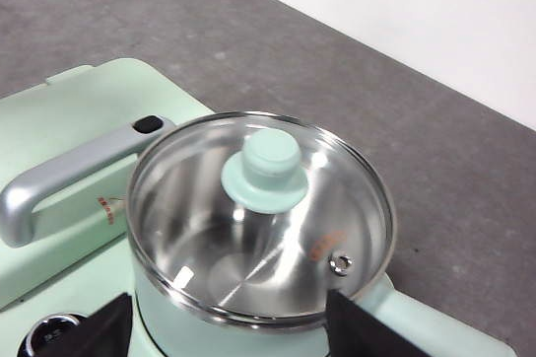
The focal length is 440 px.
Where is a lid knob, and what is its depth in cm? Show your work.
Pixel: (263, 177)
Edge pixels: (239, 203), (298, 145)
Apparent size = sqrt((298 - 239)^2 + (203 - 145)^2) = 83 px
Real size: about 4.3 cm
Depth = focal length * real size / apparent size = 440 * 4.3 / 83 = 22.8 cm
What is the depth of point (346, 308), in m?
0.108
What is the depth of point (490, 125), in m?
0.572
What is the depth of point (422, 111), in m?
0.581
